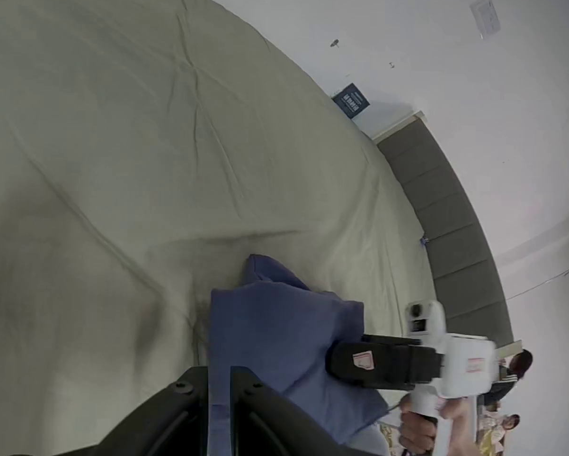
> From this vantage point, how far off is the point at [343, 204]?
That's 520 millimetres.
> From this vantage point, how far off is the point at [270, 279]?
That's 244 millimetres.
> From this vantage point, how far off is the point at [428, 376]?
That's 224 millimetres.
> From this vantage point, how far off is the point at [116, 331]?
That's 124 millimetres.
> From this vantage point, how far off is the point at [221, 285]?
That's 202 millimetres.
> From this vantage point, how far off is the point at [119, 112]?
That's 190 millimetres.
